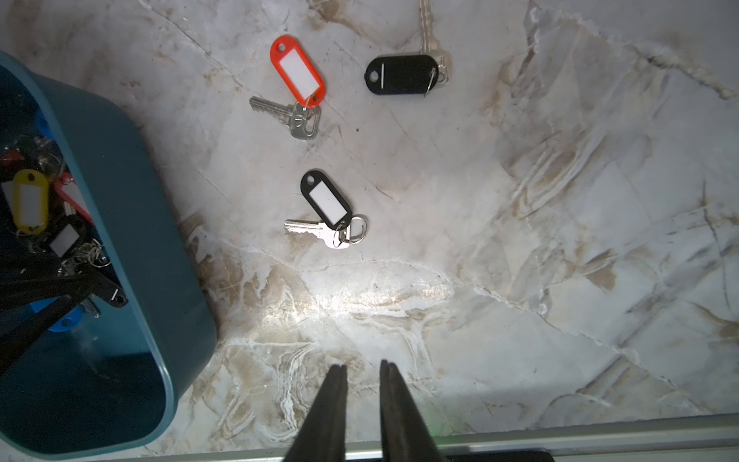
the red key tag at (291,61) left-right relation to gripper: left
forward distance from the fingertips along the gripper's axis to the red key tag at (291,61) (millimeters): 146
